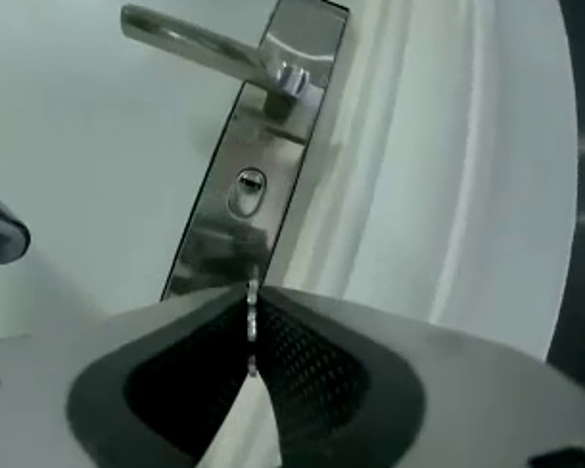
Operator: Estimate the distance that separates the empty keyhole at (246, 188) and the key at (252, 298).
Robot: 12.1 centimeters
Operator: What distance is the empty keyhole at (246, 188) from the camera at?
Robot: 21.5 centimeters
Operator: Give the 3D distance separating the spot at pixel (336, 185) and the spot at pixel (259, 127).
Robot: 7.4 centimeters
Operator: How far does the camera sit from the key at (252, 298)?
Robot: 11.1 centimeters
